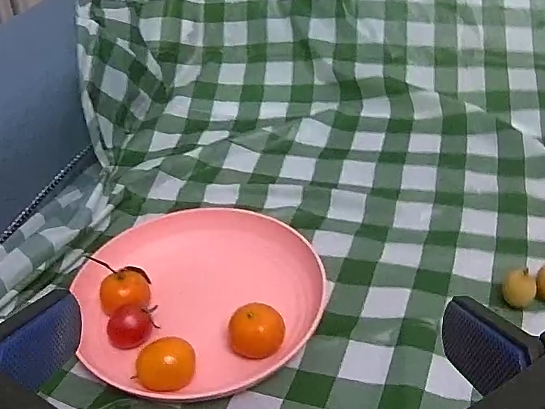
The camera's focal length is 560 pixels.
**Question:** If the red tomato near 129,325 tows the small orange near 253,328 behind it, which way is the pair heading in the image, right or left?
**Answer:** Left.

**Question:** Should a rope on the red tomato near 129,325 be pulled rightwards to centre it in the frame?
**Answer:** Yes.

